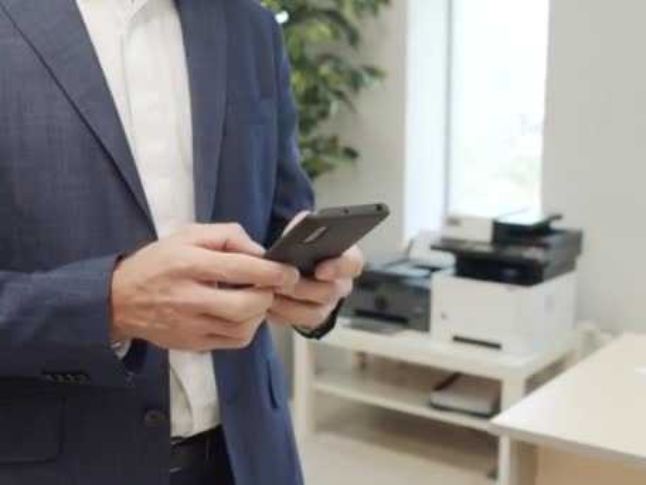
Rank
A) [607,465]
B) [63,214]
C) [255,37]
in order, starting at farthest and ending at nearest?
[607,465], [255,37], [63,214]

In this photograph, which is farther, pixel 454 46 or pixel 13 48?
pixel 454 46

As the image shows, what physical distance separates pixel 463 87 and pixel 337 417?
4.94 ft

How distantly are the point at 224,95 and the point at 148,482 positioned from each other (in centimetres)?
46

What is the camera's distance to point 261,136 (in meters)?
1.11

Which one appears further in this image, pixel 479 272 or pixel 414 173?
pixel 414 173

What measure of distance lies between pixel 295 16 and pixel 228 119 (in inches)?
96.9

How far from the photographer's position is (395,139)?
3.61 m

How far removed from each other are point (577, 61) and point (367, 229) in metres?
2.43

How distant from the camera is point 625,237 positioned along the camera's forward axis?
123 inches

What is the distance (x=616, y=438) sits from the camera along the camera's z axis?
1.67 meters

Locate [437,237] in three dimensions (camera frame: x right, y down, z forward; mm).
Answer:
(434, -19, 3282)

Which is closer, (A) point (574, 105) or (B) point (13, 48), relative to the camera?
(B) point (13, 48)

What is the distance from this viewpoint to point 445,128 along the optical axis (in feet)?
12.4

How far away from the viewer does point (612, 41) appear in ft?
9.99

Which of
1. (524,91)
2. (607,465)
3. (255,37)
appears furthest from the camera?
(524,91)

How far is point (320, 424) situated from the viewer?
11.6 ft

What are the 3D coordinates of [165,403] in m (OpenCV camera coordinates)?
(-0.18, 0.18, 0.98)

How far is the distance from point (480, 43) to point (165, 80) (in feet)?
9.17

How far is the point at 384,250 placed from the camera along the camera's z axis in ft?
12.2

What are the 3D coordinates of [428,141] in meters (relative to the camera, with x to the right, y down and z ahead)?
(0.45, -0.43, 3.70)

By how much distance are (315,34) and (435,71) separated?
0.63 meters

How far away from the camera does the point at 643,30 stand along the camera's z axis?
2.98m
